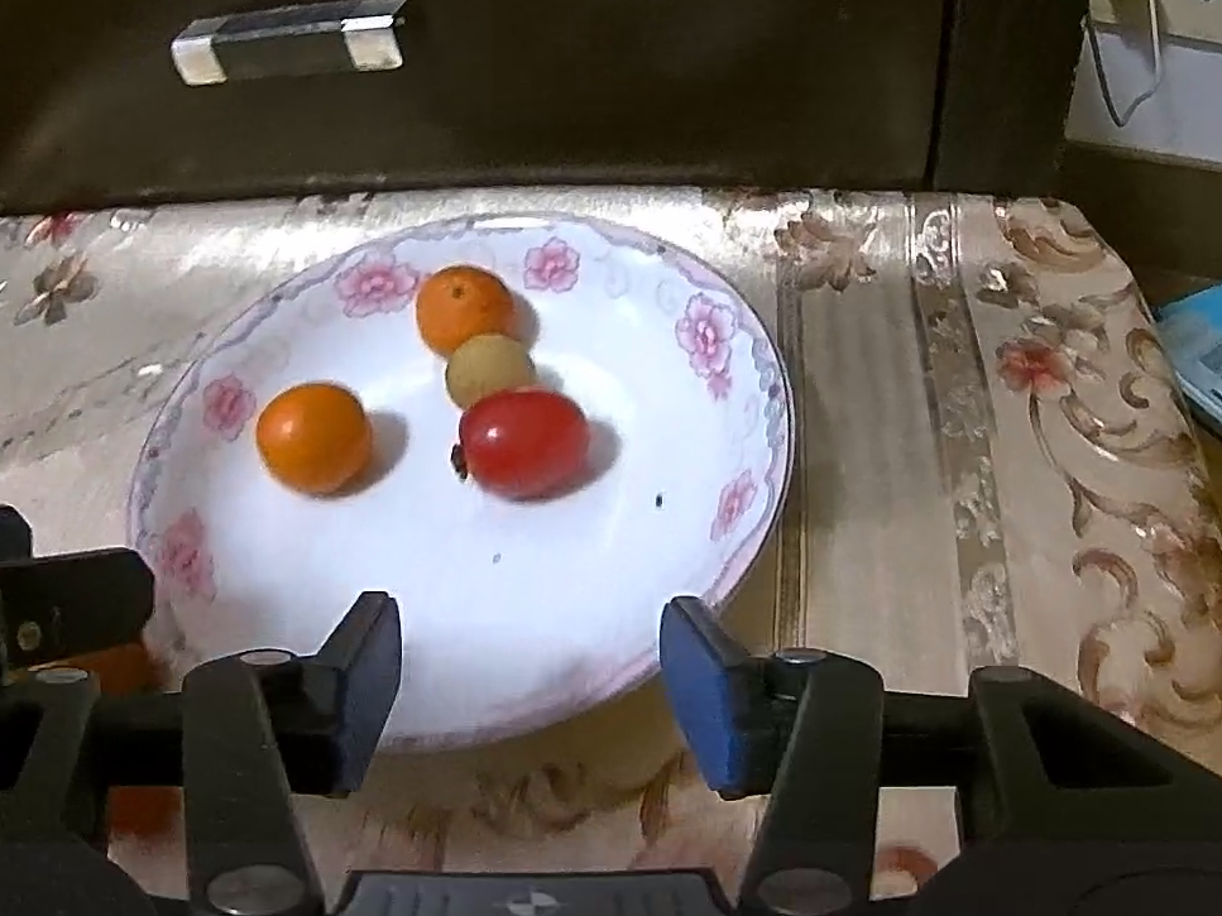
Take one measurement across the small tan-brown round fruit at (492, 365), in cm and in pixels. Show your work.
Actual size ≈ 2.5 cm
Edge pixels: (446, 381), (528, 353)
Apparent size = sqrt((528 - 446)^2 + (381 - 353)^2) = 87 px
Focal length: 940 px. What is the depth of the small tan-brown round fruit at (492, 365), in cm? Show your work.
Depth = focal length * actual size / apparent size = 940 * 2.5 / 87 = 27.0 cm
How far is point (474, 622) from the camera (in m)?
0.233
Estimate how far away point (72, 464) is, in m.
0.303
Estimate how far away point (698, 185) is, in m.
0.331
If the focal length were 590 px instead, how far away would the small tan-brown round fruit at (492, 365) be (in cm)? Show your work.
Depth = focal length * actual size / apparent size = 590 * 2.5 / 87 = 17.0 cm
